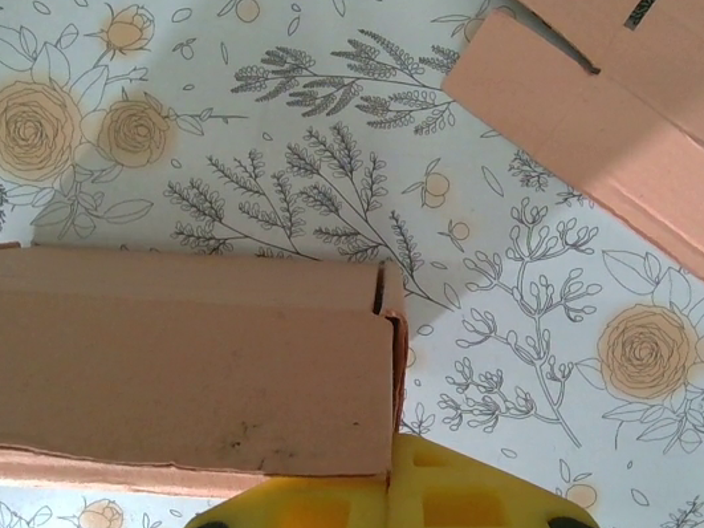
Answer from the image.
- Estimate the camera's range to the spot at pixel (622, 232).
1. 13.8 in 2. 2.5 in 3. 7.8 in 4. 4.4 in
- 3
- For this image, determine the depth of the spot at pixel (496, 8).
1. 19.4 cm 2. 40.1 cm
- 1
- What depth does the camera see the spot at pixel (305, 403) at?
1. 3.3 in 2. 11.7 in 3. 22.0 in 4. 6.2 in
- 1
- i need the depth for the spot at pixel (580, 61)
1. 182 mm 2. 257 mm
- 1
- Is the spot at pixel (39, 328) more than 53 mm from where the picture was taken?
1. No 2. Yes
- 2
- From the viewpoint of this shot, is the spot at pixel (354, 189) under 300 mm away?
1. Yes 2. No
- 1
